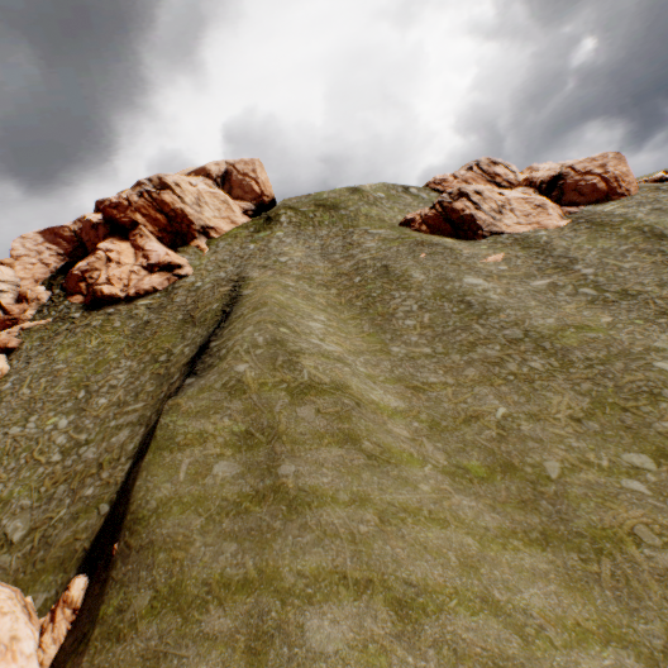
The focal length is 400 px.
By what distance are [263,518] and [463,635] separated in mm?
7094

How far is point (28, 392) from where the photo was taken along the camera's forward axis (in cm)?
3489

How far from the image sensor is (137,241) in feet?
171

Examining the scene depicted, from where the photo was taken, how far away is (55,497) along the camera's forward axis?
80.9 ft

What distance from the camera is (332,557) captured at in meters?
12.9

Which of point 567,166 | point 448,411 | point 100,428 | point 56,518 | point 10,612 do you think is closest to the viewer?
point 10,612

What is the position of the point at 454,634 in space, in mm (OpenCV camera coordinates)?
(3188, 7958, 10886)

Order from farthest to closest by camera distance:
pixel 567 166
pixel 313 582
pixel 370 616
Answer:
pixel 567 166 > pixel 313 582 > pixel 370 616

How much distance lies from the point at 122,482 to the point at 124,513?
787 cm

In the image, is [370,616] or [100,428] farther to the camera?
[100,428]

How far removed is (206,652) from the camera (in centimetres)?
1077

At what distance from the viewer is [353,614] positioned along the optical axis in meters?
11.3

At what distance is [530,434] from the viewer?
19.2m

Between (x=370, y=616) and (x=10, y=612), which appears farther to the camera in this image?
(x=10, y=612)

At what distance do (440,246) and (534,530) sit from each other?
32050 mm

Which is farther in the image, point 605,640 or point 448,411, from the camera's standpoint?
point 448,411

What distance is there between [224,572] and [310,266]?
3446 centimetres

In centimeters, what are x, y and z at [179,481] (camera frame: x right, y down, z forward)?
(-639, 604, 1662)

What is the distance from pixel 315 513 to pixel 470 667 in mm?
6111

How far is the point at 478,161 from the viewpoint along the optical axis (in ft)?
234

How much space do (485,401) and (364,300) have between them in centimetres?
1563

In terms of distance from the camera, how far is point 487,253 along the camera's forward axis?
130ft

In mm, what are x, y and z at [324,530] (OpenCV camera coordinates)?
(-339, 6621, 13734)
